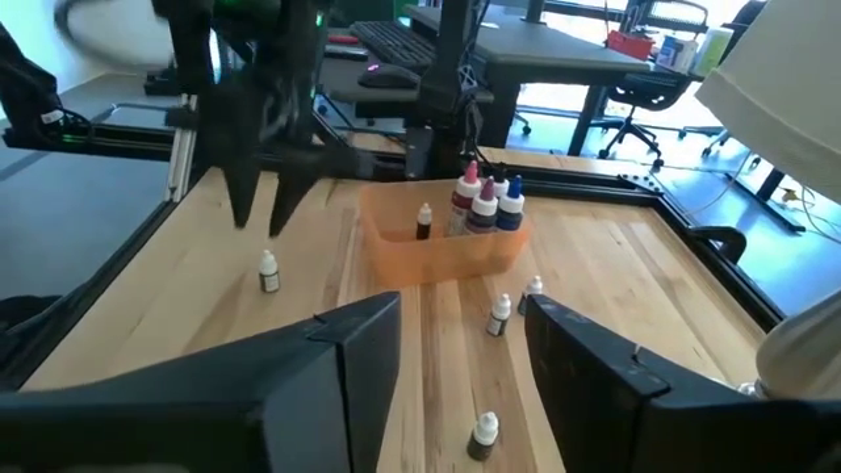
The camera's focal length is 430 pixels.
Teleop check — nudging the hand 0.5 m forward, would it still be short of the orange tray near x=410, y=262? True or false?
false
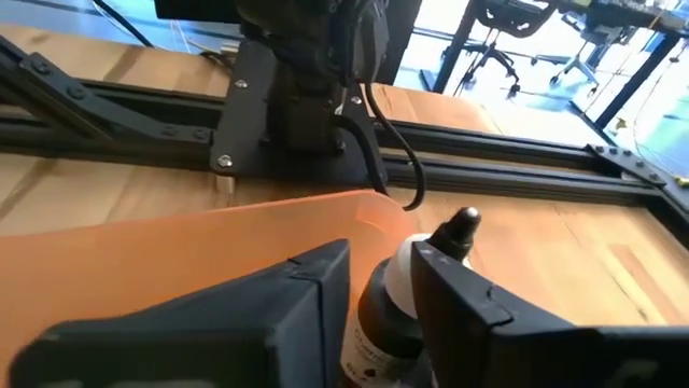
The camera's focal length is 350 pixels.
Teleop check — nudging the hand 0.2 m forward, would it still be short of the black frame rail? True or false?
false
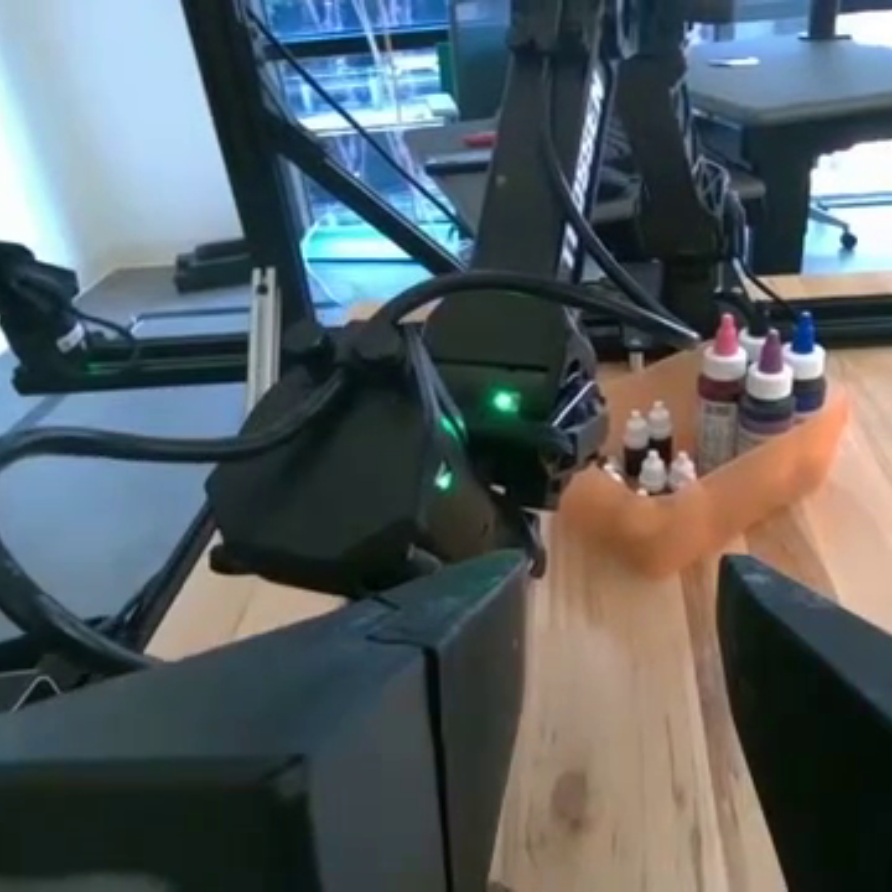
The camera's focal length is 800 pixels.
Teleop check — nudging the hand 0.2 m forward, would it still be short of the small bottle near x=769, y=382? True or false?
true
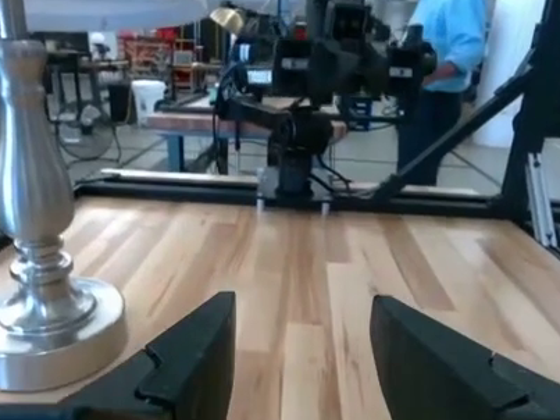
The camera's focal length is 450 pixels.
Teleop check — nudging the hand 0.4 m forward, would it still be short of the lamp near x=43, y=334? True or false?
false
